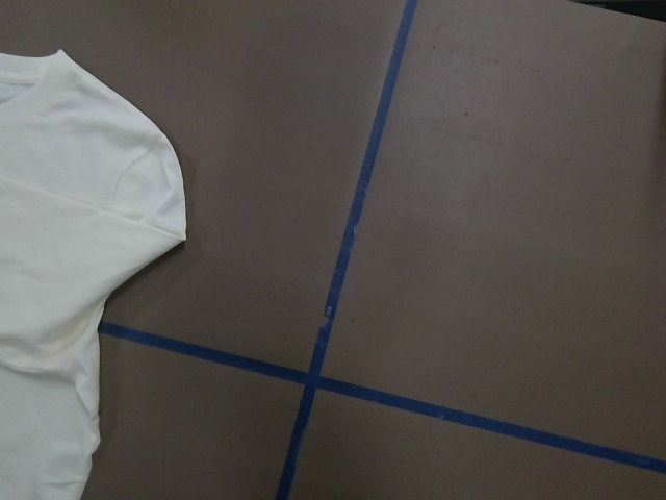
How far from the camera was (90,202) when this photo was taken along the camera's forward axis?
42.8 centimetres

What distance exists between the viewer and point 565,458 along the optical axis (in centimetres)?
39.2

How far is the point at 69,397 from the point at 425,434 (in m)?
0.296

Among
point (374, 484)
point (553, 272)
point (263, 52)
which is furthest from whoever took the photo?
point (263, 52)

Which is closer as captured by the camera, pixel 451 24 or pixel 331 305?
pixel 331 305

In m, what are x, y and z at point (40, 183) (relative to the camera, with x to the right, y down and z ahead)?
(-0.264, -0.058, 0.431)

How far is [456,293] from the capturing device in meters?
0.414

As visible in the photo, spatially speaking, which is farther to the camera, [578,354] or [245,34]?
[245,34]

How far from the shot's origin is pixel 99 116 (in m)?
0.439

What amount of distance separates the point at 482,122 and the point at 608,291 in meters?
0.184

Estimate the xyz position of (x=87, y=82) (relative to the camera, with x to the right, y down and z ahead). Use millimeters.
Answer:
(-228, -153, 445)

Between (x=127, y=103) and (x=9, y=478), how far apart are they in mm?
332

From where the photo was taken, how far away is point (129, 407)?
400 mm

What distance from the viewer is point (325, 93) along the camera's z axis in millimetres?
446

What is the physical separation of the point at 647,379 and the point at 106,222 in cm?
48.0

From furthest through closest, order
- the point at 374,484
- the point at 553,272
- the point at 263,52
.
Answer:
the point at 263,52 > the point at 553,272 > the point at 374,484

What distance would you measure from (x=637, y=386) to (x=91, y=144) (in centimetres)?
52.0

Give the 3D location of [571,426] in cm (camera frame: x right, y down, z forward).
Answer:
(19.6, 14.7, 39.6)

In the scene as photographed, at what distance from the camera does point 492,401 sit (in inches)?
15.73

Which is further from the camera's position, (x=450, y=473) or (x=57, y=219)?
(x=57, y=219)

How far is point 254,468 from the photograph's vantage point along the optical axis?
0.392 m

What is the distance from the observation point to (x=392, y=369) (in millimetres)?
404

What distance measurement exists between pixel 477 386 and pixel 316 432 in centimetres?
13.8
